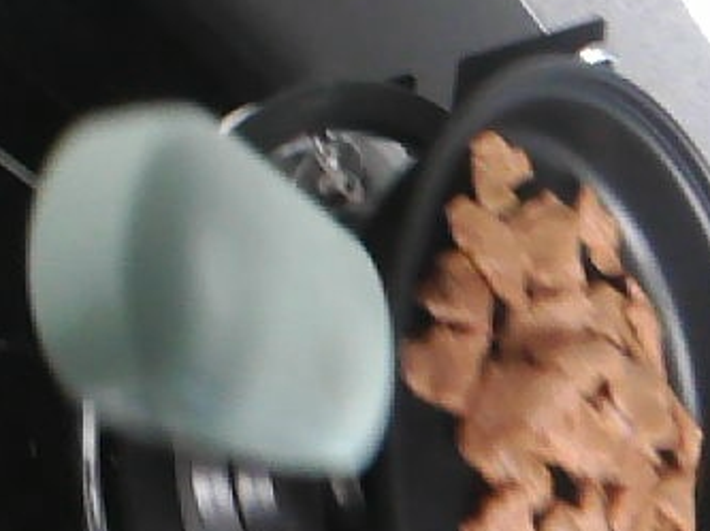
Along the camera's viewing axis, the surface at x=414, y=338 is 8.3 inches out.
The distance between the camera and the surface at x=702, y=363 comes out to 11.2 inches.
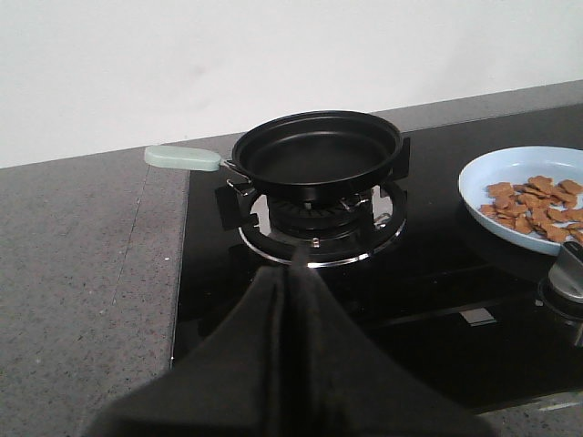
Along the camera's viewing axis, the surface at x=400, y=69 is 27.5 inches out.
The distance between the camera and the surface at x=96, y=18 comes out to 23.5 inches.
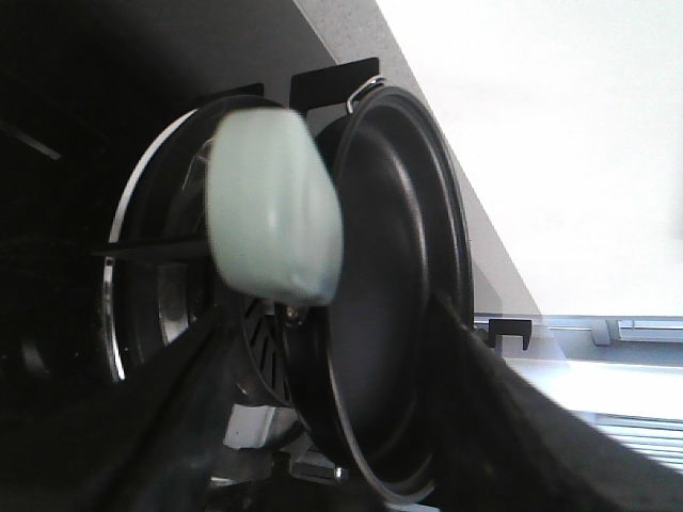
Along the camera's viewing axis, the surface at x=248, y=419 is 9.3 inches out.
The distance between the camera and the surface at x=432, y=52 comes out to 18.9 inches.
